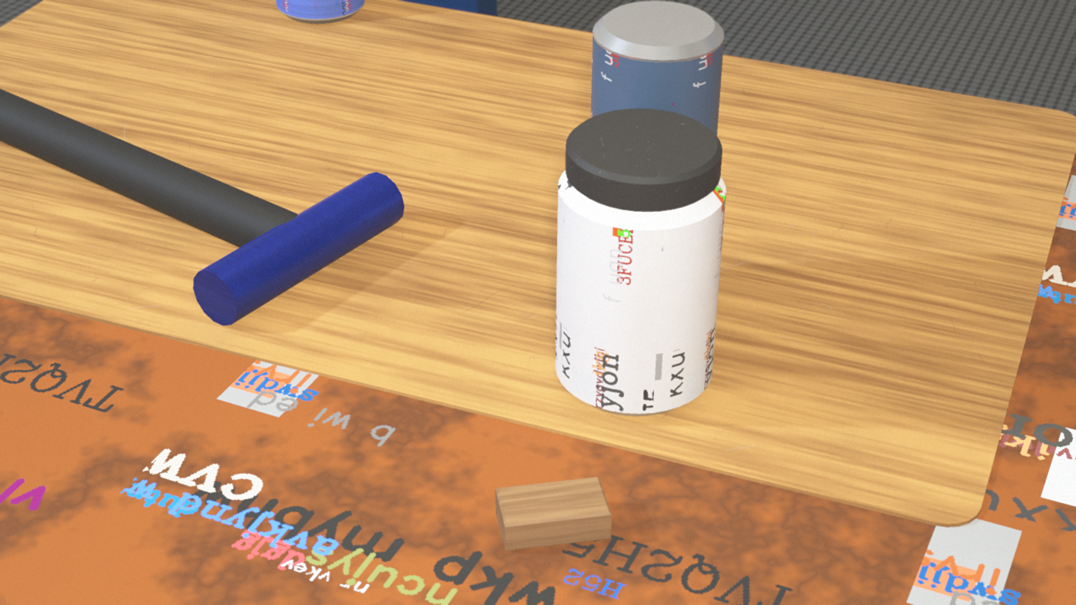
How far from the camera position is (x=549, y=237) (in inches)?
31.55

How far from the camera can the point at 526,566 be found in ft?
2.007

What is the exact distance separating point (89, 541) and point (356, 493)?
3.92 inches

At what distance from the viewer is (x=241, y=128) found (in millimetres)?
892

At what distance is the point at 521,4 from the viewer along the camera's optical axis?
2679mm

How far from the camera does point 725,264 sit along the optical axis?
2.567 feet

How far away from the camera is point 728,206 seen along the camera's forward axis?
32.58 inches

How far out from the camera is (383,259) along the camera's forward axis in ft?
2.571

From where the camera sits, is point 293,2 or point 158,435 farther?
point 293,2

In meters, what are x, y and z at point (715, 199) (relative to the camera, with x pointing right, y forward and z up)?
(0.068, 0.645, 0.039)

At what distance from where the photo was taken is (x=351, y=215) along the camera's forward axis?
774 mm

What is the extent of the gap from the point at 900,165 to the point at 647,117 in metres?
0.246

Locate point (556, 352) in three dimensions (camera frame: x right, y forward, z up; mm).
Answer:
(7, 697, -20)

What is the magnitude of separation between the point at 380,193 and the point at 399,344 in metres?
0.093

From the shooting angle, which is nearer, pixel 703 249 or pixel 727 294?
pixel 703 249

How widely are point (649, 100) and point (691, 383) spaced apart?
0.375ft

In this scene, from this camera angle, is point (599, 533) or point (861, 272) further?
point (861, 272)

